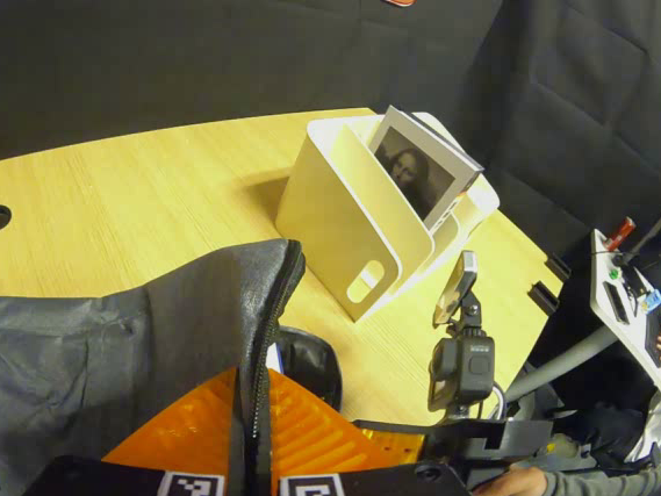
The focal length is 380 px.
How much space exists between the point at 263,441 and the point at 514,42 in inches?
53.10

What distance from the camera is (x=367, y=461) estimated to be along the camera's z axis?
8.6cm

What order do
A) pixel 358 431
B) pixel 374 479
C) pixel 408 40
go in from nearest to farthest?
pixel 374 479 < pixel 358 431 < pixel 408 40

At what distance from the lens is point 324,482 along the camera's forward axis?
0.233 feet

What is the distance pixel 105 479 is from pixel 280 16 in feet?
2.425

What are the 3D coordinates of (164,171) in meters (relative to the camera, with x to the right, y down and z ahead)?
(-0.291, -0.154, 0.596)

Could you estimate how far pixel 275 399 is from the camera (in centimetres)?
11.9

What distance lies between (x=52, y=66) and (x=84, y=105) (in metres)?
0.112

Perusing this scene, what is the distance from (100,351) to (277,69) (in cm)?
66.8

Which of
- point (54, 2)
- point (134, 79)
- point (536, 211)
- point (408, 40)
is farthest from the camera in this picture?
point (536, 211)

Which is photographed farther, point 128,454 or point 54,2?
point 54,2

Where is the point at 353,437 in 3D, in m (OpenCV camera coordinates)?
(0.010, 0.064, 0.098)

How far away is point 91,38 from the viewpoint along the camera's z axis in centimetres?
40.2

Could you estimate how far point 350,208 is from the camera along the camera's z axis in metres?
0.461

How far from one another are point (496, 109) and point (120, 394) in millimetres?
1323

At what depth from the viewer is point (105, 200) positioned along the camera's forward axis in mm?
502

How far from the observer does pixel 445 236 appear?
0.571m

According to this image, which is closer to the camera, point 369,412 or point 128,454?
point 128,454

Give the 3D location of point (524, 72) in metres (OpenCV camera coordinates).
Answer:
(0.656, -0.592, 0.943)

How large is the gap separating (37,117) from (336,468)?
693 millimetres

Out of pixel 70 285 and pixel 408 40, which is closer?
pixel 70 285

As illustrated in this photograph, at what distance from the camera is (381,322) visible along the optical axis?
558mm

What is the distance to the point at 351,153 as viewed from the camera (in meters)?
0.529
